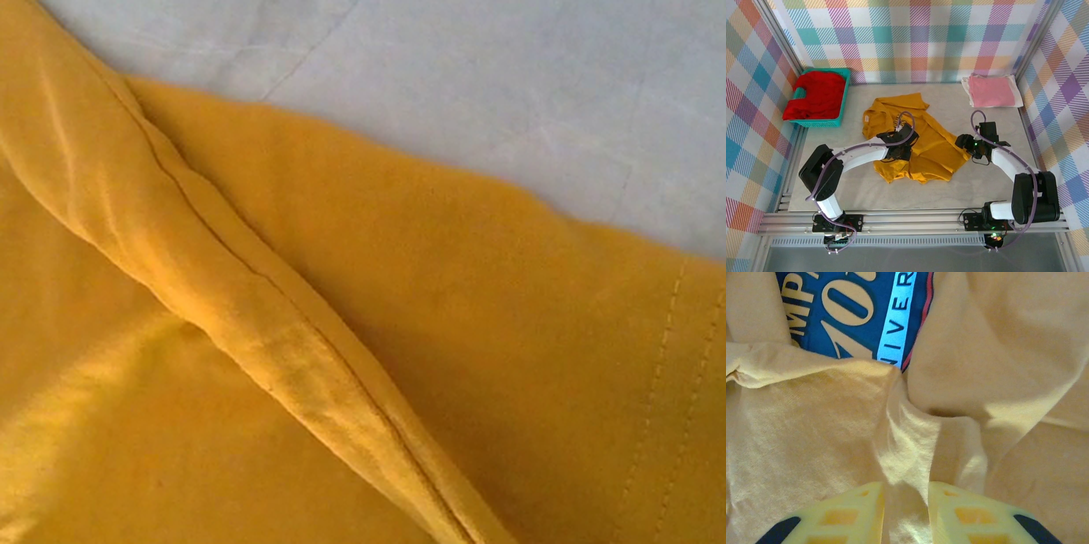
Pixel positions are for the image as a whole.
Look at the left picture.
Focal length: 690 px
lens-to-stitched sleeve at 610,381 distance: 0.124 m.
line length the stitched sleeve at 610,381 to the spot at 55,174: 0.139 m.
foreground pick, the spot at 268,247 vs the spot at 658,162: The spot at 658,162.
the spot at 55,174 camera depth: 0.174 m.
